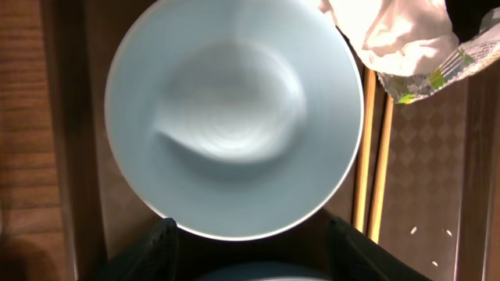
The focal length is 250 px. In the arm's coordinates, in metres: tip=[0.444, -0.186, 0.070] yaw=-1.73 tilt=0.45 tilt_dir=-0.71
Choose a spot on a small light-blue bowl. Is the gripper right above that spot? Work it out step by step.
Small light-blue bowl: at (235, 94)
Where the gripper would land: (227, 191)
Offset right in the image ≈ 0.008 m
Offset up in the image ≈ 0.058 m
Image right, in the arm's axes = (cos(yaw), sin(yaw)) = (cos(-1.73), sin(-1.73)) = (-0.159, -0.987)
Image up, in the arm's axes = (-sin(yaw), cos(yaw)) = (0.987, -0.159)
Move = offset right * image right + offset up * image up = 0.008 * (-0.159, -0.987) + 0.058 * (0.987, -0.159) = (0.056, -0.017) m
Goal = tip + move = (0.444, -0.186) + (0.056, -0.017) = (0.500, -0.203) m
Distance to move = sqrt(0.056^2 + (-0.017)^2) = 0.059 m
Lined up (within 0.02 m)? 0.059 >= 0.02, so no
